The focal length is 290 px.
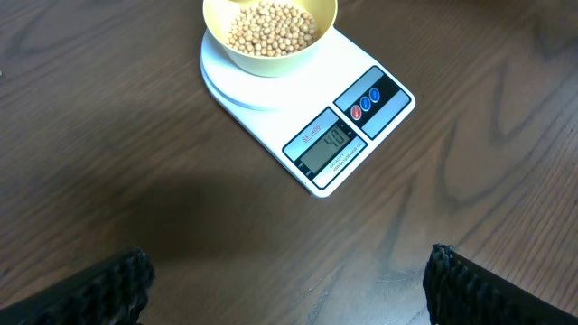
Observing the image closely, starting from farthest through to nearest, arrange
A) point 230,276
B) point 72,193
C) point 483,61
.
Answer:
point 483,61 > point 72,193 > point 230,276

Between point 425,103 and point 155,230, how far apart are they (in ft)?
1.005

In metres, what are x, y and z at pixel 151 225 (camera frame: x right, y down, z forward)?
(-0.130, 0.058, 0.270)

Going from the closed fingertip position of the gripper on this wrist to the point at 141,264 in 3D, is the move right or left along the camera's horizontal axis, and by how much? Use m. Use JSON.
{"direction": "left", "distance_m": 0.045}

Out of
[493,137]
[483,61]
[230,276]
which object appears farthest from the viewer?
[483,61]

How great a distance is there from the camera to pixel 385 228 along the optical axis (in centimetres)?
27.4

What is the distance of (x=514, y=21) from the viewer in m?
0.367

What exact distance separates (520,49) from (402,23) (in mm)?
145

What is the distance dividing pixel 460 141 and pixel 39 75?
0.466 meters

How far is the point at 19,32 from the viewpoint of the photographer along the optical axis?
0.344 m

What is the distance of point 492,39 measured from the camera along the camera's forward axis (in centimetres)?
35.7

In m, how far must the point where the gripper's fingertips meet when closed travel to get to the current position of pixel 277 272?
0.176

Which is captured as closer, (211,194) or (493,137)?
(211,194)

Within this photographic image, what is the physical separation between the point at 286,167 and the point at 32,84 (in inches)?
11.75

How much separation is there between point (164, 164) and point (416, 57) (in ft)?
1.004

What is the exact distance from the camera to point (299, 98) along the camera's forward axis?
0.290 m

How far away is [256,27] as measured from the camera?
0.291 m

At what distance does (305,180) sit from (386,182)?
0.271ft

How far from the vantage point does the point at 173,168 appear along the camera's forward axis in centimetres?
29.0

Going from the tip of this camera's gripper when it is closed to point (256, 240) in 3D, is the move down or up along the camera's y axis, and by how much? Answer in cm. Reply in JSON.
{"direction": "down", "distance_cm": 3.7}

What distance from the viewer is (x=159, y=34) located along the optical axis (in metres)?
0.347

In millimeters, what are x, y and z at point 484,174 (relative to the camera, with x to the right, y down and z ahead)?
(196, 12, 295)

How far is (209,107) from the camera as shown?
0.314 meters

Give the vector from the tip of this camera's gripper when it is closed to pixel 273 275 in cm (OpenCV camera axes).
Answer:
(-1.5, 6.6, 16.3)

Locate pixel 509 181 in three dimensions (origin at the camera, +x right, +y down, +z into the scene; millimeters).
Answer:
(221, 19, 293)

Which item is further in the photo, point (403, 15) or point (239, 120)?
point (403, 15)

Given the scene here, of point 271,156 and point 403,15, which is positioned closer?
point 271,156
